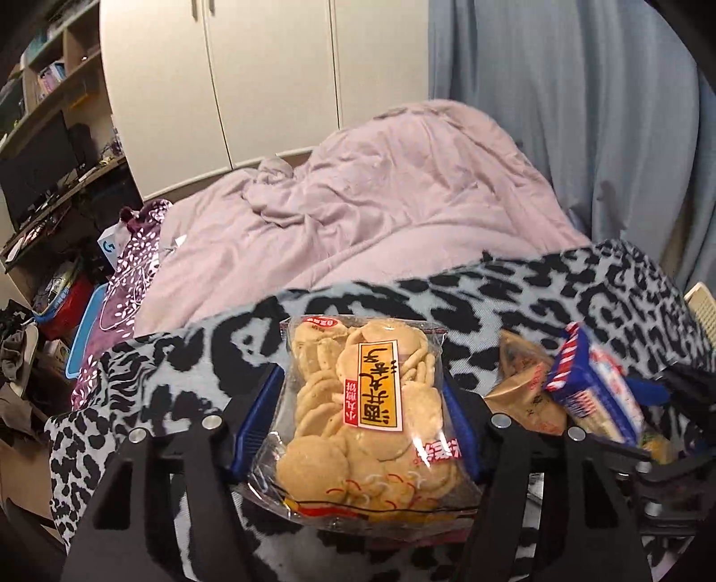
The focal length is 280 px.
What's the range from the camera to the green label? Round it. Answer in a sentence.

No green label in view, so I can't say.

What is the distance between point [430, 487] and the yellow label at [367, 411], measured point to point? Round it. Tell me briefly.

Roughly 3 cm in a straight line.

